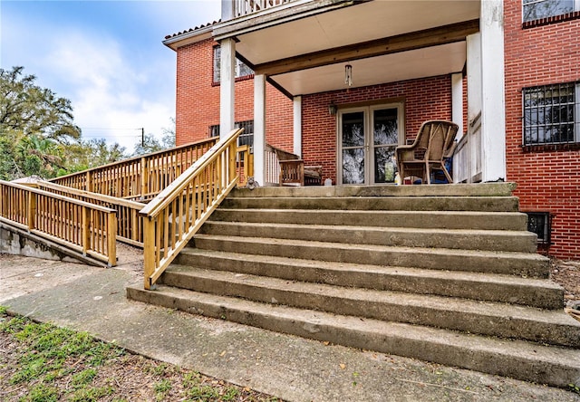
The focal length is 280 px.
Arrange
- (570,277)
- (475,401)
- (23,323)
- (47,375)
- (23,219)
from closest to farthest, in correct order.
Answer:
1. (475,401)
2. (47,375)
3. (23,323)
4. (570,277)
5. (23,219)

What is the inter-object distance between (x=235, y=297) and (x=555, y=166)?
6550 millimetres

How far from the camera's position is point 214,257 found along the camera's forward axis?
127 inches

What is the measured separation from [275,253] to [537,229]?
228 inches

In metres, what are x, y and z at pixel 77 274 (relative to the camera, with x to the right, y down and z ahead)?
(-3.13, 1.09, 4.13)

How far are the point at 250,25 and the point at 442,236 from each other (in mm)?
4335

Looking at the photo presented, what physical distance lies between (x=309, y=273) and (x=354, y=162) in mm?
4697

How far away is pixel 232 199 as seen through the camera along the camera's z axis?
13.9 feet

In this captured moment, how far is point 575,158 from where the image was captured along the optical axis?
5.36 metres

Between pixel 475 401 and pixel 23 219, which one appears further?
pixel 23 219

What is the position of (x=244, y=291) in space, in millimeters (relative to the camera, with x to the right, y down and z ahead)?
(-448, 892, 2748)

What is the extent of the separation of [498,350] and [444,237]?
112cm

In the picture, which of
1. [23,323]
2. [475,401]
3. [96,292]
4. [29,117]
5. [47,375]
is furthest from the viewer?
[29,117]

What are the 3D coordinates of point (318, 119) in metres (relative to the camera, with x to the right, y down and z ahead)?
(0.73, -2.07, 7.15)

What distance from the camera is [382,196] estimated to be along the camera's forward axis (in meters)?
3.51

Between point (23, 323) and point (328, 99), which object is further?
point (328, 99)

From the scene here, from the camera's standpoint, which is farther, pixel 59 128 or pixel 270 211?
pixel 59 128

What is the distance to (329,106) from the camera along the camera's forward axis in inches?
277

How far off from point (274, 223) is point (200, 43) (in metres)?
8.34

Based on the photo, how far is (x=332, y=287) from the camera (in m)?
2.61

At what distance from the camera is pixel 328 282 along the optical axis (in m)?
2.67

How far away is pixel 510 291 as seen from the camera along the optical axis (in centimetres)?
215

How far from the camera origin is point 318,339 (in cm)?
221
